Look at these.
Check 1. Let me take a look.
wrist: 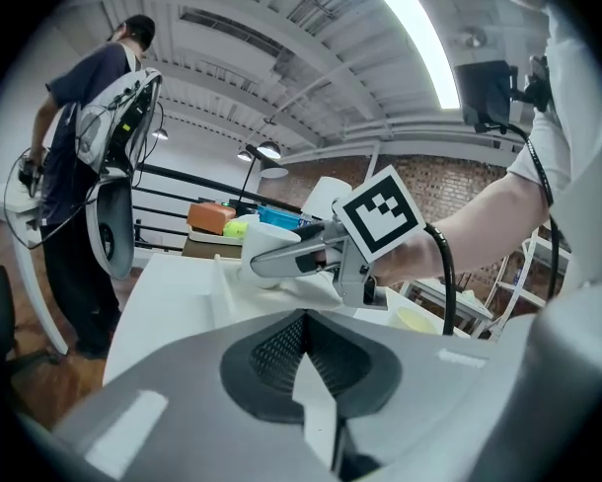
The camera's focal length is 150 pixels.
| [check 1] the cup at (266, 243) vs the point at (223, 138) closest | cup at (266, 243) |
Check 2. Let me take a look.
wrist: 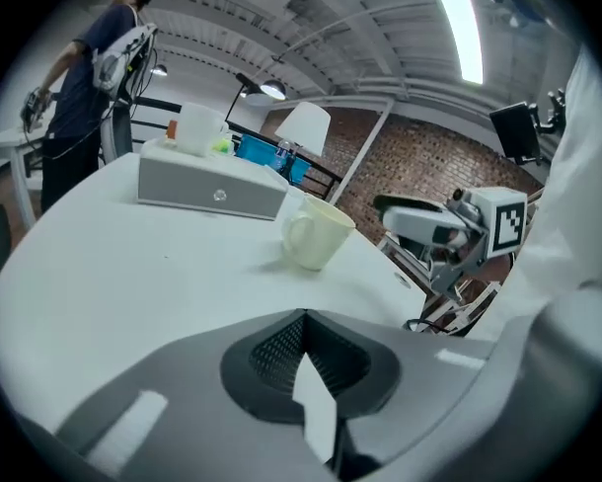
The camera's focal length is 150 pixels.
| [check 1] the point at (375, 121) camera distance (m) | 1.8 |
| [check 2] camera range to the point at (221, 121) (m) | 0.2 |
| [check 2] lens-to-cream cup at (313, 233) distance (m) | 0.2 |
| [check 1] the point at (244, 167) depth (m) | 4.8 |
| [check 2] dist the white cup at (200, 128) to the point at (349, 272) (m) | 0.4 |
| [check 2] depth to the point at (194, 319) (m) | 0.1 |
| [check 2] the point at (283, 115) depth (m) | 3.9 |
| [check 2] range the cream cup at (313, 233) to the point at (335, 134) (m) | 3.2 |
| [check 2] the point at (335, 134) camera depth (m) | 2.5 |
